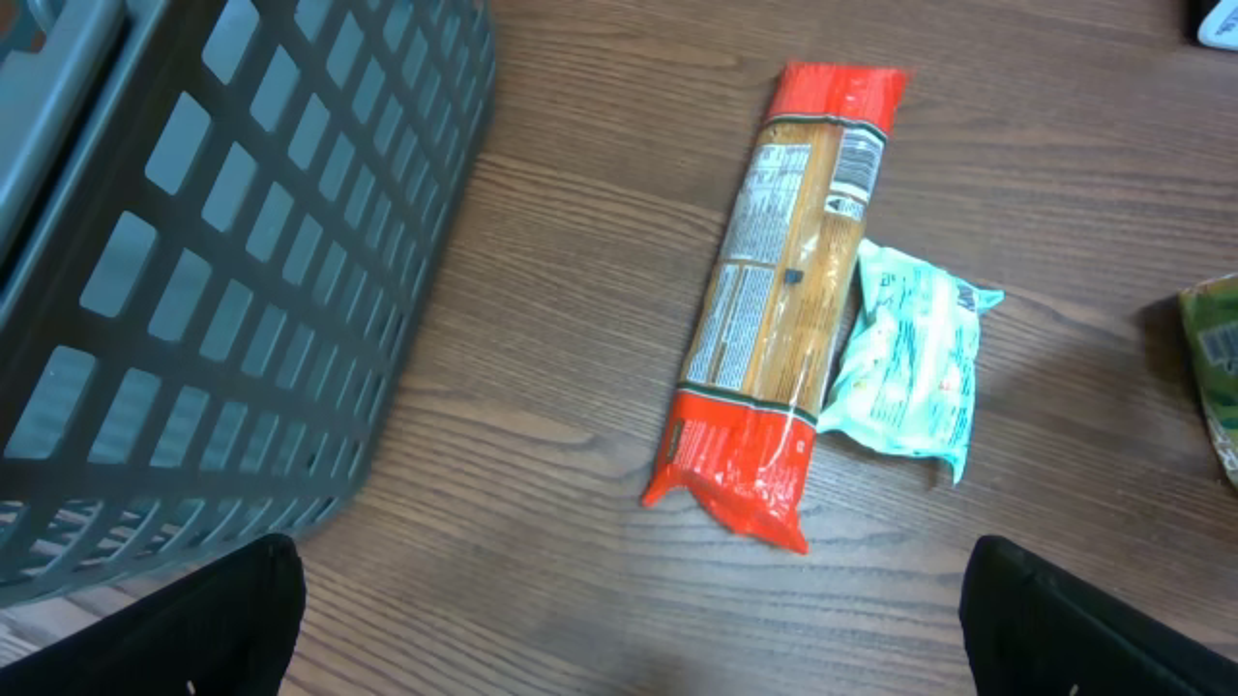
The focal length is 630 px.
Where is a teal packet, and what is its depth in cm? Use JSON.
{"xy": [900, 405], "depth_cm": 33.4}
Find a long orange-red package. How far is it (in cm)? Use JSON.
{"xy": [741, 424], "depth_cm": 32.9}
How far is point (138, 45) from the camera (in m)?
0.14
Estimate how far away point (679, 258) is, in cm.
39.8
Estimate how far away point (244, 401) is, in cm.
22.2
